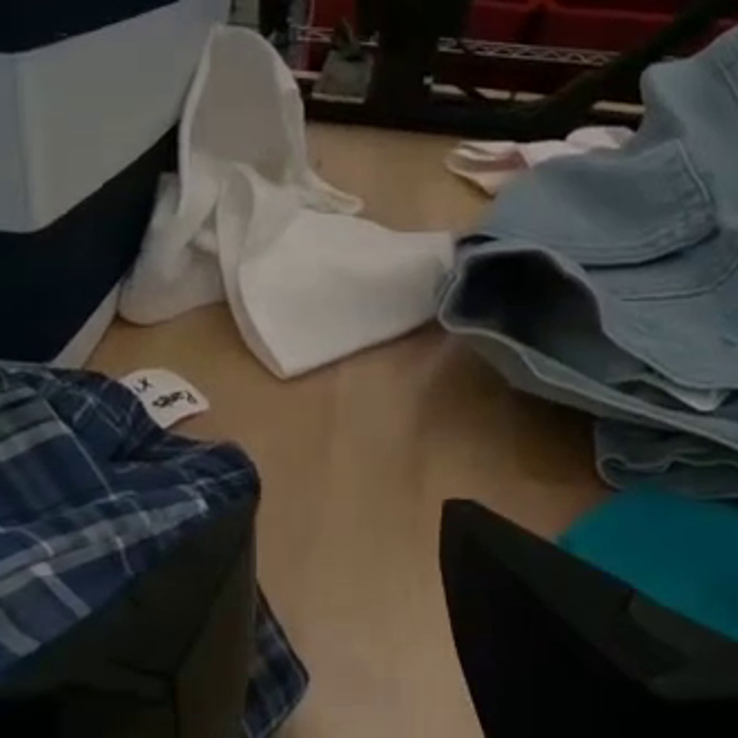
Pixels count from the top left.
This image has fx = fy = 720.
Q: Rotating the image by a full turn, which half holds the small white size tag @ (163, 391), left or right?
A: Left
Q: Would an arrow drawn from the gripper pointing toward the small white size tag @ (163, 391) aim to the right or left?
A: Left
